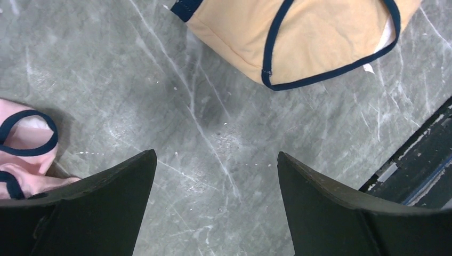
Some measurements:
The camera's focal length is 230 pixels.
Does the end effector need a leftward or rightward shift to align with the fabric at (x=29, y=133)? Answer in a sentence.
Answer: The fabric at (x=29, y=133) lies to the gripper's left.
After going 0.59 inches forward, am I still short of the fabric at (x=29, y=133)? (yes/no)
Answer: yes
